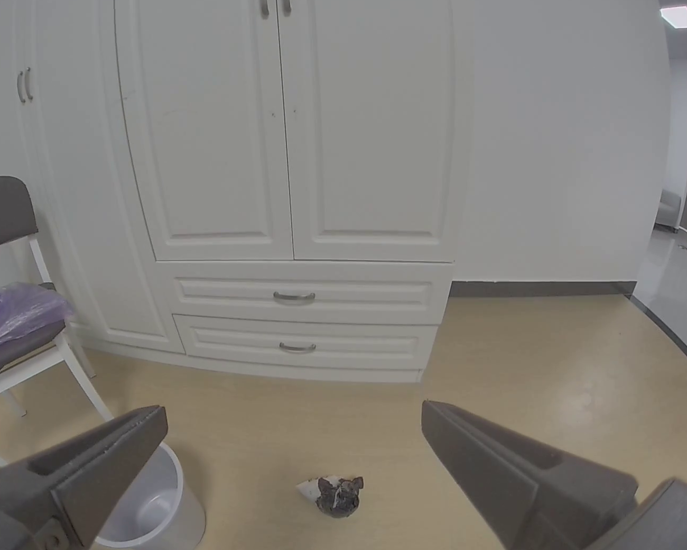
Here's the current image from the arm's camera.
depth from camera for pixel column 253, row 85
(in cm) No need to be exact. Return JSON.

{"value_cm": 47}

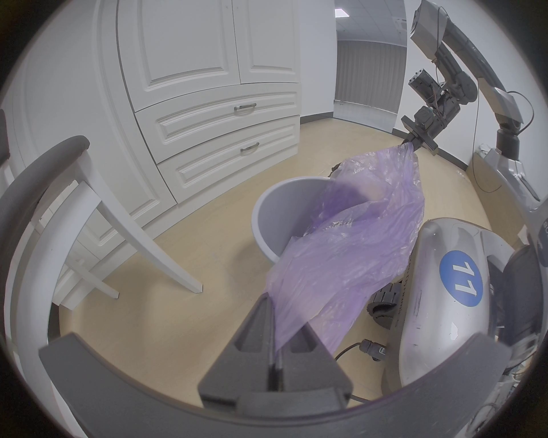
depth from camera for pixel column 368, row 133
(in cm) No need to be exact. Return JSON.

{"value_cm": 139}

